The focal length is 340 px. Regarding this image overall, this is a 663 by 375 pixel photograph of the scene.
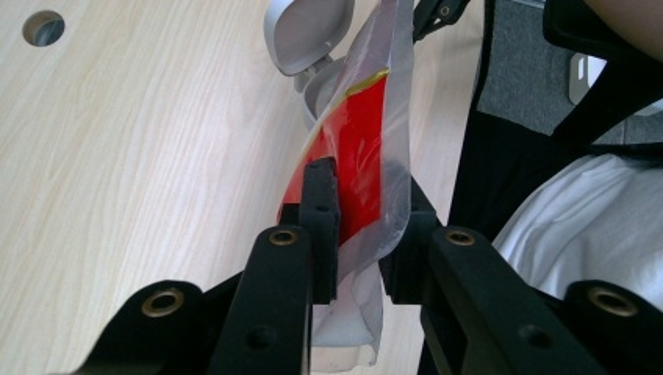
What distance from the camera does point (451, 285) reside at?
6.8 cm

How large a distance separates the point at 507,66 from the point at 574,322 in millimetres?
1220

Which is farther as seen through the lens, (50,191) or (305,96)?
(50,191)

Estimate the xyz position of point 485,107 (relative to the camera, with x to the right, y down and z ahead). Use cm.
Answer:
(47.8, -25.1, 104.9)

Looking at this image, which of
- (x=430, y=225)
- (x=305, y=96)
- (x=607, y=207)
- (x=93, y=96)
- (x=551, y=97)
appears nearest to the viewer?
(x=430, y=225)

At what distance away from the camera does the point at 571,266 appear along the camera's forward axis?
1.111 ft

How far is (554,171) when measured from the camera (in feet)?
1.447

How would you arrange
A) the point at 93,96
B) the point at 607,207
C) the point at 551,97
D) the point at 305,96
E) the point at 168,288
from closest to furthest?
the point at 168,288, the point at 305,96, the point at 607,207, the point at 93,96, the point at 551,97

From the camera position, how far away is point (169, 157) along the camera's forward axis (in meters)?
0.374

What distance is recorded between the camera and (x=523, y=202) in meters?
0.433

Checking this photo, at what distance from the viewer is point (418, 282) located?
0.293 feet

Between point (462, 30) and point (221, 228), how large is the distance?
36.8 centimetres

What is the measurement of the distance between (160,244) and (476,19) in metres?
0.452

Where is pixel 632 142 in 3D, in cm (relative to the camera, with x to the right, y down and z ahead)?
(91.4, -13.6, 102.2)

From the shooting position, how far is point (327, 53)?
0.285 m

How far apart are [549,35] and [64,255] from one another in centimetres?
56.6

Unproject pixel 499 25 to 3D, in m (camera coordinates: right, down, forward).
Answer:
(0.556, -0.537, 1.115)

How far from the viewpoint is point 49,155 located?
0.371 meters

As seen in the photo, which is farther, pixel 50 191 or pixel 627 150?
pixel 627 150

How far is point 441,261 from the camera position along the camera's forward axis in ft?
0.239

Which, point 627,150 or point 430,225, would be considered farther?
point 627,150

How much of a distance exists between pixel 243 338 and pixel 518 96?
1.215 meters
